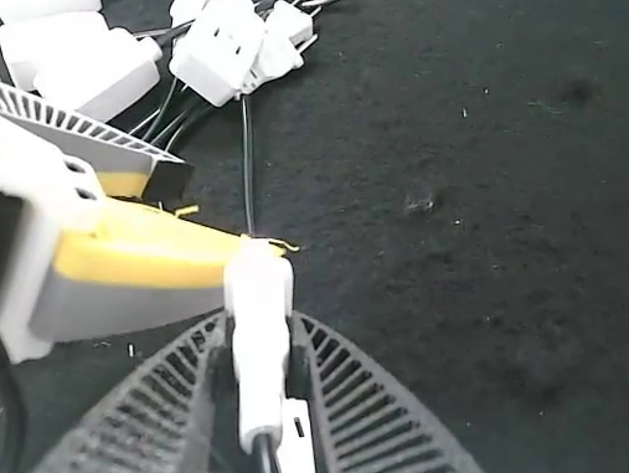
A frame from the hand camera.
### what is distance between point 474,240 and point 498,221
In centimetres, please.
Approximately 1.5 cm.

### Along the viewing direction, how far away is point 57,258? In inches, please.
Estimated at 4.0 in.

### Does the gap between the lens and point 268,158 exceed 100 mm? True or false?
true

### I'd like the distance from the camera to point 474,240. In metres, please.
I'd say 0.235 m.

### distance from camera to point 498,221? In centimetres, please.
24.0 cm.

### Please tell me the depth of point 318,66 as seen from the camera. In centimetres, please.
It's about 29.1 cm away.

